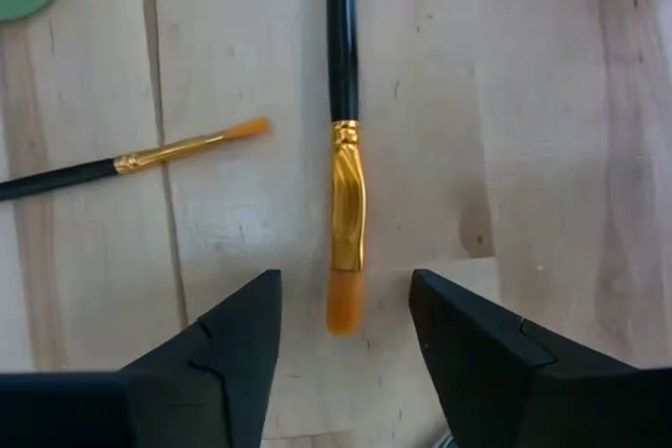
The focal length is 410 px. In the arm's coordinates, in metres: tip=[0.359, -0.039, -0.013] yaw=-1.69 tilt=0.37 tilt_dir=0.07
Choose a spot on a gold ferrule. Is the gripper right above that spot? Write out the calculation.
Gold ferrule: pixel (349, 193)
Going straight down, the gripper lands at: (357, 288)
Offset right in the picture ≈ -0.002 m
Offset up in the picture ≈ 0.026 m
Picture right, in the arm's axes = (cos(yaw), sin(yaw)) = (cos(-1.69), sin(-1.69)) = (-0.119, -0.993)
Picture up, in the arm's axes = (-sin(yaw), cos(yaw)) = (0.993, -0.119)
Move = offset right × picture right + offset up × picture up = -0.002 × (-0.119, -0.993) + 0.026 × (0.993, -0.119) = (0.026, -0.001) m
Goal = tip + move = (0.359, -0.039) + (0.026, -0.001) = (0.385, -0.040) m
Length of the move = √(0.026² + (-0.001)²) = 0.026 m
Lined up (within 0.02 m)? 0.026 ≥ 0.02, so no
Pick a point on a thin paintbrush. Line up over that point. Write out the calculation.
Thin paintbrush: pixel (127, 163)
Going straight down, the gripper lands at: (357, 288)
Offset right in the picture ≈ -0.060 m
Offset up in the picture ≈ 0.033 m
Picture right, in the arm's axes = (cos(yaw), sin(yaw)) = (cos(-1.69), sin(-1.69)) = (-0.119, -0.993)
Picture up, in the arm's axes = (-sin(yaw), cos(yaw)) = (0.993, -0.119)
Move = offset right × picture right + offset up × picture up = -0.060 × (-0.119, -0.993) + 0.033 × (0.993, -0.119) = (0.040, 0.056) m
Goal = tip + move = (0.359, -0.039) + (0.040, 0.056) = (0.399, 0.017) m
Length of the move = √(0.040² + 0.056²) = 0.069 m
Lined up to begin with (within 0.02 m)? 0.069 ≥ 0.02, so no
